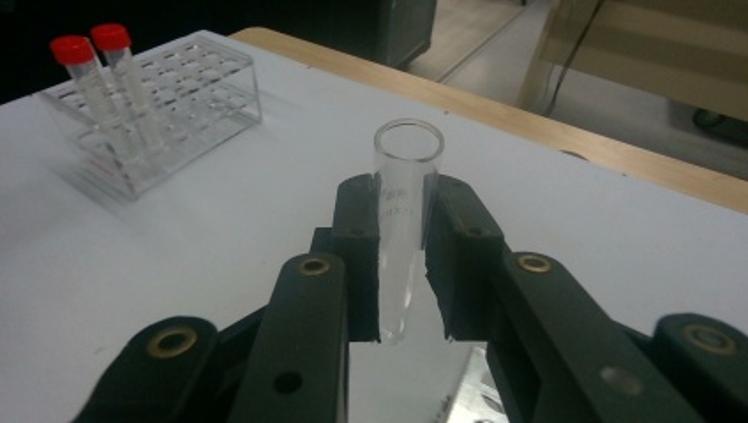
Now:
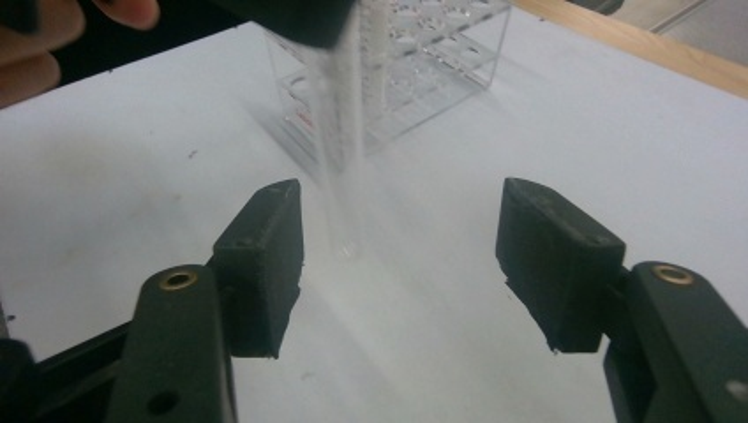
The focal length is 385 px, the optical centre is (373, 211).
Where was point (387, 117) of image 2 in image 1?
[167, 152]
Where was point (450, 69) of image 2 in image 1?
[218, 111]
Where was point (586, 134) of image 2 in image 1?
[331, 145]
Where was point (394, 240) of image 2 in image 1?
[177, 242]
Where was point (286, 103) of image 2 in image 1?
[79, 154]
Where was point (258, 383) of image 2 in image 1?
[55, 366]
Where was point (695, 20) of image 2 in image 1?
[486, 54]
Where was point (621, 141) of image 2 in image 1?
[355, 146]
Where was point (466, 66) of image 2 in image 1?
[233, 107]
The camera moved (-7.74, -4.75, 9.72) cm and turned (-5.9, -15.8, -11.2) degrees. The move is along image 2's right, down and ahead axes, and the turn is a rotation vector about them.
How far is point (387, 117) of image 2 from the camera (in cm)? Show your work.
Match in image 1: (167, 152)
Lens distortion: small
Corrected for the turn = (167, 152) rotated by (5.9, 15.8, 11.2) degrees = (302, 92)
Shift in x = 302 − 387 = -85 px
Pixels from centre = 302 − 373 = -71 px
Depth = (focal length × move right − pixels from centre × move ahead) / shift = (385 × (-7.74) − (-71) × 9.72) / (-85) = (-2979.9 − (-690.12)) / (-85) = -2289.78 / (-85) = 26.9 cm
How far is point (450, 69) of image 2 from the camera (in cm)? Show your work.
Match in image 1: (218, 111)
Lens distortion: small
Corrected for the turn = (218, 111) rotated by (5.9, 15.8, 11.2) degrees = (353, 57)
Shift in x = 353 − 450 = -97 px
Pixels from centre = 353 − 373 = -20 px
Depth = (focal length × move right − pixels from centre × move ahead) / shift = (385 × (-7.74) − (-20) × 9.72) / (-97) = (-2979.9 − (-194.4)) / (-97) = -2785.5 / (-97) = 28.7 cm
